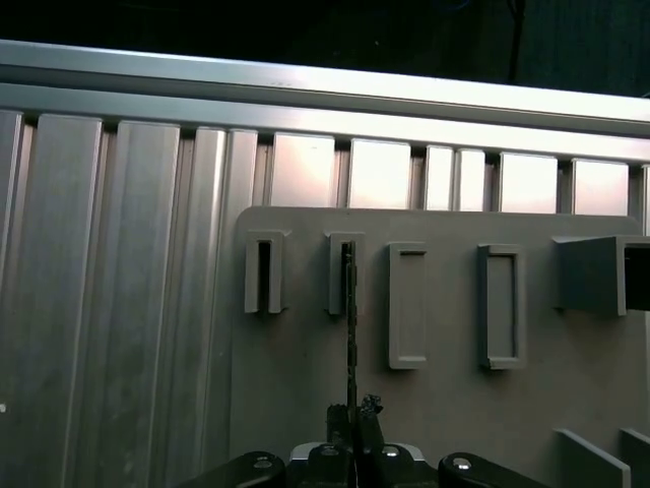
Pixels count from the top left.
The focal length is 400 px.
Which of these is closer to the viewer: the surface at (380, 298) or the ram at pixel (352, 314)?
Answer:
That would be the ram at pixel (352, 314).
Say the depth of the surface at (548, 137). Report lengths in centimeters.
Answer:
It's about 21 centimeters away.
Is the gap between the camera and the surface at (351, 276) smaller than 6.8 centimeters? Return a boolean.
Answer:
false
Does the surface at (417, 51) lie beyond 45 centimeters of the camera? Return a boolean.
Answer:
true
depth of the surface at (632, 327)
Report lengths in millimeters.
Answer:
The depth is 202 millimeters.
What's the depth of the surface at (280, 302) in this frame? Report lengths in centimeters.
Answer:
Roughly 18 centimeters from the viewpoint.
